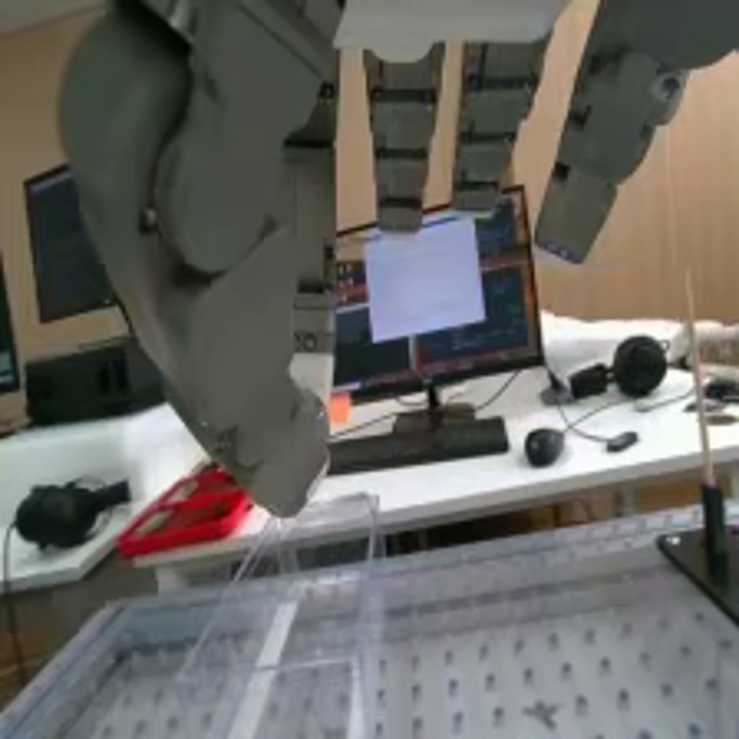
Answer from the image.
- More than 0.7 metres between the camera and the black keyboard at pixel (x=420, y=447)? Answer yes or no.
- yes
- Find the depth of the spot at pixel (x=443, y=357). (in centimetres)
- approx. 107.0 centimetres
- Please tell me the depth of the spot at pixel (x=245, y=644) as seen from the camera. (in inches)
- approx. 13.4 inches
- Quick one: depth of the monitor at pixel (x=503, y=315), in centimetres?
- approx. 104.2 centimetres
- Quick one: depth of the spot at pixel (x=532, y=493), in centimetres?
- approx. 70.6 centimetres
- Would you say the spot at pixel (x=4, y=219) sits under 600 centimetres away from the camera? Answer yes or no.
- yes
